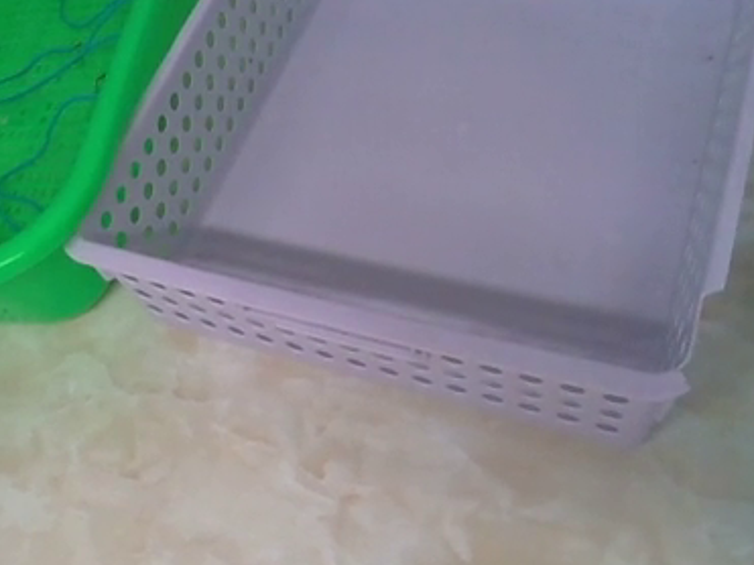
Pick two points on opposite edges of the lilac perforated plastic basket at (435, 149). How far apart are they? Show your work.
Actual size ≈ 25.7 cm
Edges: (202, 0), (750, 145)
Size in pixels = √((750 - 202)² + (145 - 0)²) = 567 px
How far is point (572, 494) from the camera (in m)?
0.320
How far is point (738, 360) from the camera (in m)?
0.332
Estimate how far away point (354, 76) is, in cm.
46.3
